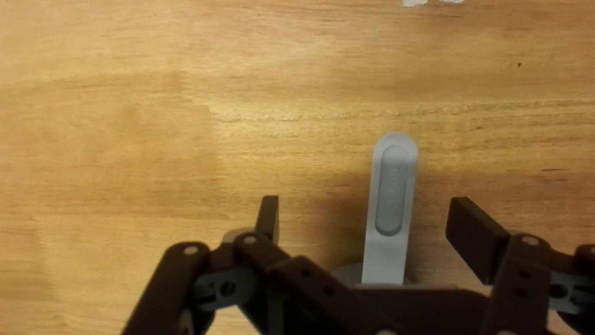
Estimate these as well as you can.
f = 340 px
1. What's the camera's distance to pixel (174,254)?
roughly 10.7 centimetres
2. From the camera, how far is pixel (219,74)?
roughly 20.5 centimetres
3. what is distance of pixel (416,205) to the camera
roughly 20.9 centimetres
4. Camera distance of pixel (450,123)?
roughly 19.3 centimetres
